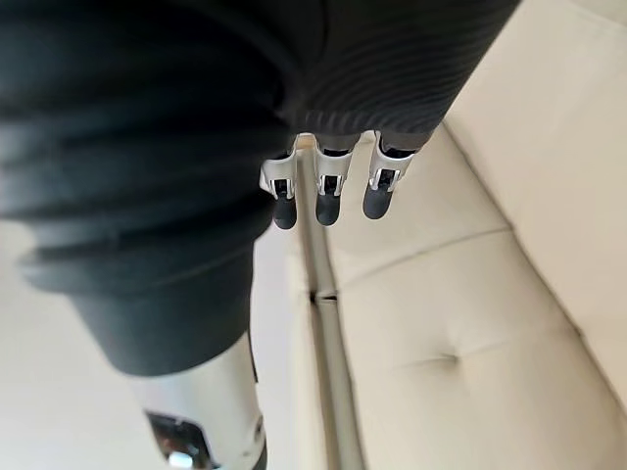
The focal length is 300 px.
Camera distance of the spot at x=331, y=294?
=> About 0.678 m
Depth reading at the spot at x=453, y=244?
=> About 0.551 m
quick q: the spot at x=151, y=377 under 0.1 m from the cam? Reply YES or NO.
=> YES
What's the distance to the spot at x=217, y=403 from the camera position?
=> About 0.071 m
